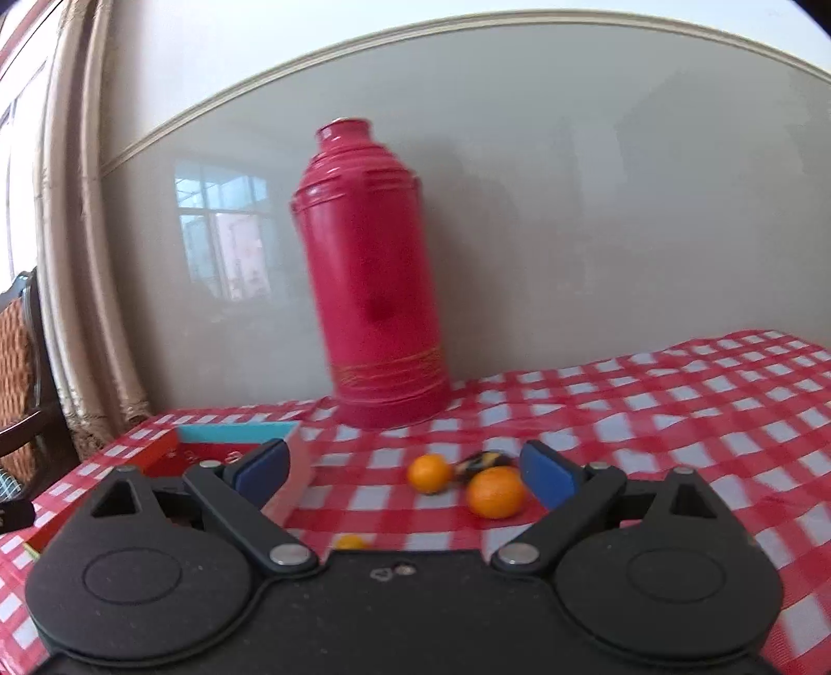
Suppose the image is rotated 180 degrees. Which of the small yellow fruit seen at [356, 540] or the tall crimson plastic thermos flask would end up nearer the top edge?
A. the tall crimson plastic thermos flask
B. the small yellow fruit
B

If the two objects were actually the same size, which would look bigger in the image, the larger round orange tangerine seen at [494, 493] or the tall crimson plastic thermos flask?
A. the tall crimson plastic thermos flask
B. the larger round orange tangerine
B

If x runs from the photo's left edge rightward, is the tall crimson plastic thermos flask's x minus the larger round orange tangerine seen at [494, 493]'s x negative?
A. yes
B. no
A

Reading the picture as a north-up map, is the tall crimson plastic thermos flask further north than the small yellow fruit seen at [356, 540]?
A. yes
B. no
A

If a depth cutoff kept only the closer of the small yellow fruit seen at [356, 540] and the tall crimson plastic thermos flask, would the small yellow fruit seen at [356, 540] be cut out?
A. no
B. yes
A

